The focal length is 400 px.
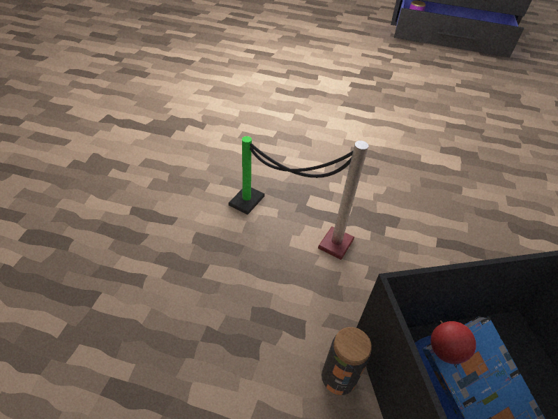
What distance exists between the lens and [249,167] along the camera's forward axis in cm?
101.0

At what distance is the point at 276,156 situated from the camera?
125.2 centimetres

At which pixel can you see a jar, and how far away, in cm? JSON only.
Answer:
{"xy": [346, 360], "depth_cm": 66.8}

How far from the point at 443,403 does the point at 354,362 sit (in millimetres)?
244

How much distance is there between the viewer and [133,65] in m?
1.581

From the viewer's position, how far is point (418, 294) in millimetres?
767

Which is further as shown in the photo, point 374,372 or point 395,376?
point 374,372

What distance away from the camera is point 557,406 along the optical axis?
77.9 cm

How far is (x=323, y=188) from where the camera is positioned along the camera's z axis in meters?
1.163

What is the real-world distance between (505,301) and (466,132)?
72.5cm

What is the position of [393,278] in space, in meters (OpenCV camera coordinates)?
(0.201, 0.121, 0.706)

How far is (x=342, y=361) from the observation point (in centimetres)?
67.6

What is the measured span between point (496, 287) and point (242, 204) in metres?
0.622

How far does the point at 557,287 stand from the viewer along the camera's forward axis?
2.652 feet

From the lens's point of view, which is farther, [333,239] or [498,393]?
[333,239]

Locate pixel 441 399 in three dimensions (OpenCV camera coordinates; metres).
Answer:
(0.311, 0.363, 0.772)

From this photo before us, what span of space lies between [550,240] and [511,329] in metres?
0.340

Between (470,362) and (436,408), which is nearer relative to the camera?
(436,408)
